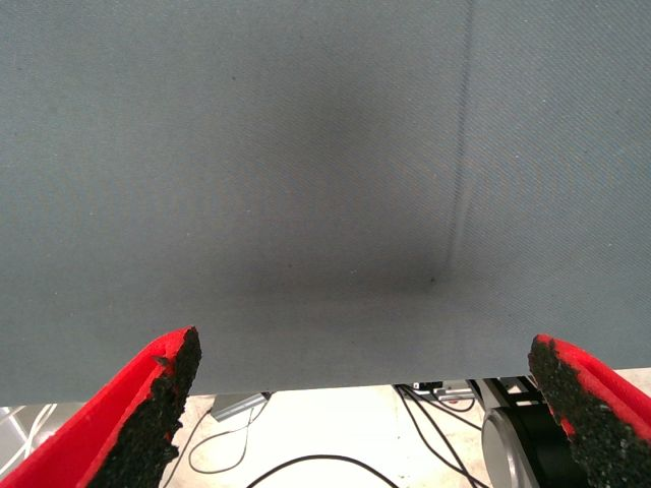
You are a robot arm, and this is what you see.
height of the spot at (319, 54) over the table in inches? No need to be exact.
Approximately 0 inches.
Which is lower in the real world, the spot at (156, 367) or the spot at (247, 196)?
The spot at (247, 196).
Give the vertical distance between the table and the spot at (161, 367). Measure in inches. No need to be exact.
Approximately 4 inches.
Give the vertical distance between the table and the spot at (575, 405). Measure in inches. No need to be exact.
Approximately 4 inches.
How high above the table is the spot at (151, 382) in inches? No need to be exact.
Approximately 4 inches.
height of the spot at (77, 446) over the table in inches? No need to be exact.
Approximately 4 inches.
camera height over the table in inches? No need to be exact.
Approximately 6 inches.
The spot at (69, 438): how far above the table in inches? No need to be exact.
Approximately 4 inches.
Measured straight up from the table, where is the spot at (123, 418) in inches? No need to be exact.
Approximately 4 inches.
